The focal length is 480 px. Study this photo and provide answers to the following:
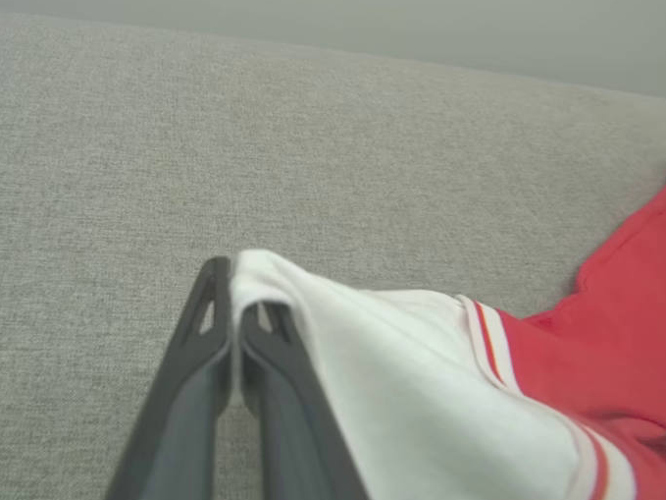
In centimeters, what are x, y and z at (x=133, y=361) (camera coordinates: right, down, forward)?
(-7.0, 4.0, 16.0)

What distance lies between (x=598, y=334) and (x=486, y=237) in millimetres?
63

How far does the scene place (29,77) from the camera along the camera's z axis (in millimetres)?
247

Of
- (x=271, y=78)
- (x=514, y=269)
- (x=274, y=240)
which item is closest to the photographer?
(x=274, y=240)

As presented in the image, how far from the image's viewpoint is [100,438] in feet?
0.47

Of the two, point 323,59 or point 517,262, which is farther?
point 323,59

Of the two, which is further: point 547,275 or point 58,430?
point 547,275

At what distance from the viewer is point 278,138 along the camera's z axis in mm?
270

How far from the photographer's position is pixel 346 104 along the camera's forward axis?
323mm

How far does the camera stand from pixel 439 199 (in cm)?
27.4

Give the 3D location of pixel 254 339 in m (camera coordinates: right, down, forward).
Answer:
(-0.013, 0.015, 0.081)

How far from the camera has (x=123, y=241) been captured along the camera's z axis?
189mm

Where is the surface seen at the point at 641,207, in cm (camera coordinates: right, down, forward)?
(17.9, -2.6, 32.5)

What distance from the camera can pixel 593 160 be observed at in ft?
1.18

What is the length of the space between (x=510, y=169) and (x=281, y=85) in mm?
151

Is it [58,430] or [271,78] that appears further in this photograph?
[271,78]

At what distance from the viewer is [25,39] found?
0.28 meters

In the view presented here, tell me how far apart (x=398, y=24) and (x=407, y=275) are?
506 millimetres

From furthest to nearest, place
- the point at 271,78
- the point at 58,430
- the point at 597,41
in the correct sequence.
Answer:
the point at 597,41 > the point at 271,78 > the point at 58,430

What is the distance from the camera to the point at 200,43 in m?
0.34

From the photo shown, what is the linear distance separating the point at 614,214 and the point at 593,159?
6.1 centimetres

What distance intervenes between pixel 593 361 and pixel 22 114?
29.0cm

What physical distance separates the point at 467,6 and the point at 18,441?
0.68 m
